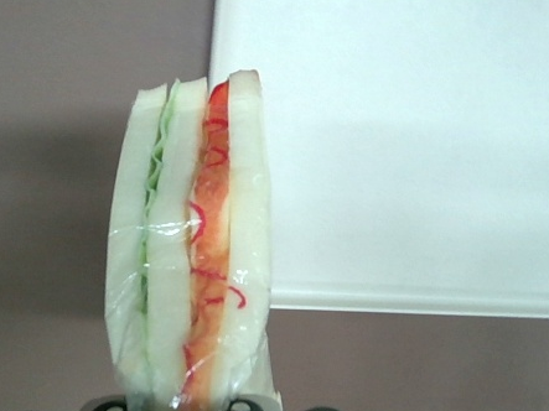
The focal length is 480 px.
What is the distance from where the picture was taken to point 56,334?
0.362 metres

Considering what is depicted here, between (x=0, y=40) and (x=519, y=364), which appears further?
(x=519, y=364)

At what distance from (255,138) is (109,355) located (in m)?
0.282

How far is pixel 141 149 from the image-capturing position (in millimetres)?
159

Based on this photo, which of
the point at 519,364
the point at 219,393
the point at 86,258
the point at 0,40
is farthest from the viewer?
the point at 519,364

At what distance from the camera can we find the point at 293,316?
390 mm

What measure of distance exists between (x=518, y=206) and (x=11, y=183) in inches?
15.23

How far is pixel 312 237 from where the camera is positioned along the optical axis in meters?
0.373

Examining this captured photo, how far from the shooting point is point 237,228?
0.474 ft

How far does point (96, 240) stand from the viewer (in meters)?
0.347

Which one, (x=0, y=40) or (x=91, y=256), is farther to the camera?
(x=91, y=256)

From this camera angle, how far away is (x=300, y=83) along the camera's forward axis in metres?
0.339

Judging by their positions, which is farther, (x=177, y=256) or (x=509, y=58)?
(x=509, y=58)

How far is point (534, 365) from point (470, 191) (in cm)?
18.3

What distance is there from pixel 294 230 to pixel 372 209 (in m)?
0.063

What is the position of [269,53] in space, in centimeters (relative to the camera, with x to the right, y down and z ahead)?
(-0.4, -10.5, 32.9)

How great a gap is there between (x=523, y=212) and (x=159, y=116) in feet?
1.104

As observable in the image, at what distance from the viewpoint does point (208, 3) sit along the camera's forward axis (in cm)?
31.6

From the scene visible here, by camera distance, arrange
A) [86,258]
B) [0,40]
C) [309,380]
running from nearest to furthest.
[0,40], [86,258], [309,380]

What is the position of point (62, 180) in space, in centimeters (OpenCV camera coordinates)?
(-15.0, -1.8, 33.2)

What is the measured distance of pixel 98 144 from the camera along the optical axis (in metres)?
0.329

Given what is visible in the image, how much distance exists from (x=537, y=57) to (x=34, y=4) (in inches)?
14.12

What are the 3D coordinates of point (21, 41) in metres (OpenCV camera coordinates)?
(-0.166, -0.108, 0.303)
